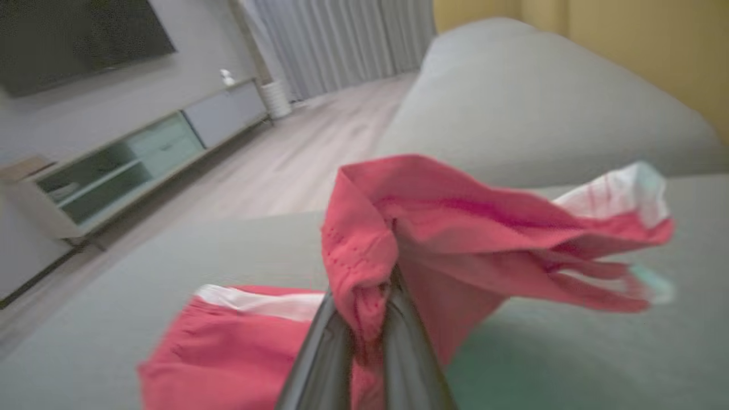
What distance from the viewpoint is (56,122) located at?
160.7cm

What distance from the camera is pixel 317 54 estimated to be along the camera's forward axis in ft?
11.22

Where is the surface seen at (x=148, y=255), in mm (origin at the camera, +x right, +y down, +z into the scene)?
(-363, 47, 463)

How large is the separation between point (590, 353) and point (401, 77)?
10.942 ft

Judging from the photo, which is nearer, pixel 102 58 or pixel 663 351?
pixel 663 351

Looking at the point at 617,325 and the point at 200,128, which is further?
the point at 200,128

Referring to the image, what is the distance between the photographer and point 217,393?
151 millimetres

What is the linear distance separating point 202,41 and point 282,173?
1.92 metres

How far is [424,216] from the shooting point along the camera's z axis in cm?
10.6

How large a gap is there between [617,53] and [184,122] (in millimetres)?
2409

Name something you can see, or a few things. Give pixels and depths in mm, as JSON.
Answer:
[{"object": "low TV cabinet", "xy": [131, 165], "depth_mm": 1736}]

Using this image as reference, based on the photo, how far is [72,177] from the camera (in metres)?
1.56

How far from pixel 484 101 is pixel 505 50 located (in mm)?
499

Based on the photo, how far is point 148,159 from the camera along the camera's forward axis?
1800 mm

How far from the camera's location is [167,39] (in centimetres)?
217.6

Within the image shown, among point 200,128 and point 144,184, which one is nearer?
point 144,184

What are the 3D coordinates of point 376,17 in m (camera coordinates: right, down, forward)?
(0.127, -2.294, 3.007)

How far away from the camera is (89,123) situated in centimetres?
176.0
